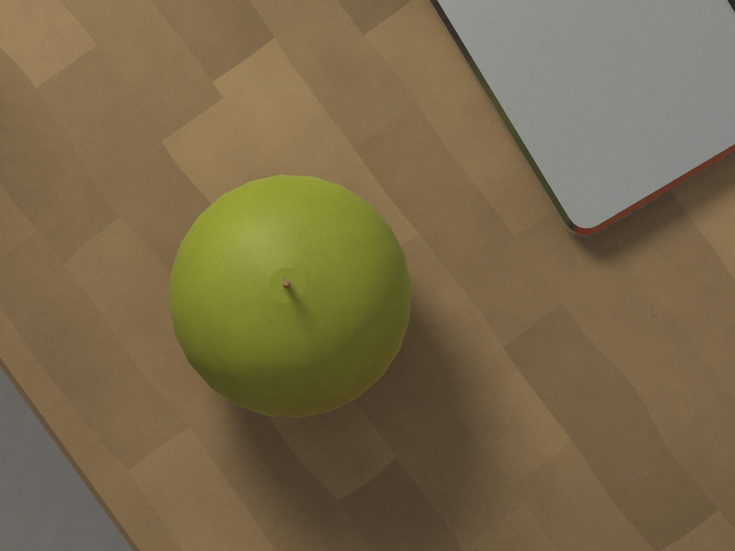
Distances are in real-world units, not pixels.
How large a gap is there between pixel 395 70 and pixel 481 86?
3.2 cm

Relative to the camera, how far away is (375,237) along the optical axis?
101.0 cm

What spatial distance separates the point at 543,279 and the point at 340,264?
0.103 m

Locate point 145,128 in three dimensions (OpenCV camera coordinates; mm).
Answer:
(-80, -53, 1077)

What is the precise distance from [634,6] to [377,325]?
15.9 cm

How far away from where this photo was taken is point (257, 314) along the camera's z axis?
994mm

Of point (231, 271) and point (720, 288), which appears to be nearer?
point (231, 271)

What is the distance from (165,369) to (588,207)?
0.161 m

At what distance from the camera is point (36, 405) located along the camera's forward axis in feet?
3.501

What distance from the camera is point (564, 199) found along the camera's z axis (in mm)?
1062

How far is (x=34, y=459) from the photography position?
200.6cm

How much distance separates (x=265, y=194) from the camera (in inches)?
39.79

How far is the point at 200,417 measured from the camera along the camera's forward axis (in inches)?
41.98

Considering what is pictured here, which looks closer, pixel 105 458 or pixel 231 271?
pixel 231 271

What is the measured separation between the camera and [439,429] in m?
1.065

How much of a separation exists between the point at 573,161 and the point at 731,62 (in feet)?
0.218

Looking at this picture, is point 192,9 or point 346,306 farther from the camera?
point 192,9

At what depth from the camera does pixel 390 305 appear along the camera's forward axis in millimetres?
1009

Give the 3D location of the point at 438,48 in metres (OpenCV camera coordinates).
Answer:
(0.026, -0.082, 1.080)

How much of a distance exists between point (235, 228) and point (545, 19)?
0.482ft

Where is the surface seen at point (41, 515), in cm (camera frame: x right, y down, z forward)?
(-21.8, 16.0, 200.2)
